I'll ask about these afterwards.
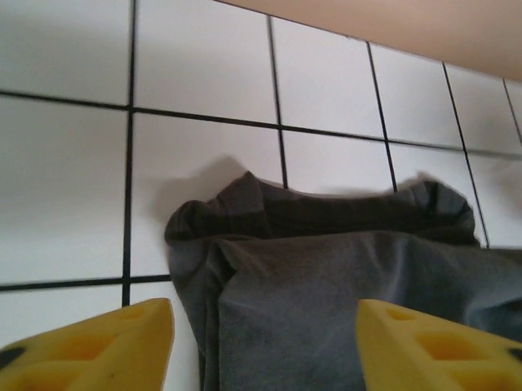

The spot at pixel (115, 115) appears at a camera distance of 7 inches.
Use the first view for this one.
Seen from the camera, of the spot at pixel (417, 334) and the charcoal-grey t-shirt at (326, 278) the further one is the charcoal-grey t-shirt at (326, 278).
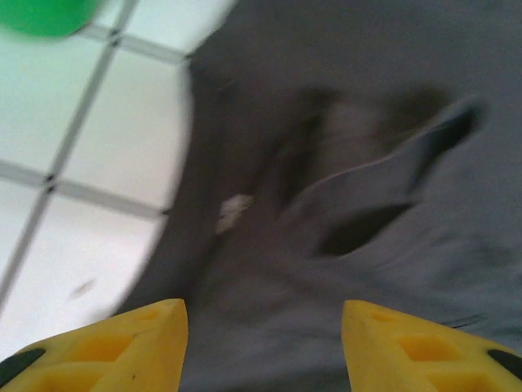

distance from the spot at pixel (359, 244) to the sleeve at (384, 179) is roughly 2 inches
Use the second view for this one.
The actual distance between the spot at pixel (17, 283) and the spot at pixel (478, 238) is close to 11 inches.
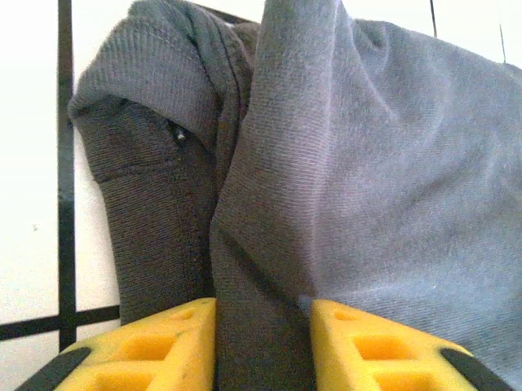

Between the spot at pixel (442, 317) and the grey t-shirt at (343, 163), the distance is 3 inches.
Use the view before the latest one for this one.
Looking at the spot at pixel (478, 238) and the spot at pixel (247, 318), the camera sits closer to the spot at pixel (247, 318).
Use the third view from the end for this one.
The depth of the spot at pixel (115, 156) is 7 inches.
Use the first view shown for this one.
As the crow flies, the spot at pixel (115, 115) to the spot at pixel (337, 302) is 6 inches.
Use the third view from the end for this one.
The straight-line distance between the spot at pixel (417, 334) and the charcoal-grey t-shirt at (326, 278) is 4 inches.
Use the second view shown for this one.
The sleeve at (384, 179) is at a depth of 8 inches.
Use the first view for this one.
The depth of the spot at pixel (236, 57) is 9 inches.
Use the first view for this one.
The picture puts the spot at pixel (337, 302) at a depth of 6 inches.
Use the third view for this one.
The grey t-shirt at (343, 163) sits 5 inches from the camera.
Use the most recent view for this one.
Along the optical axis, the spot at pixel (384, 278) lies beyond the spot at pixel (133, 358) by 2 inches.
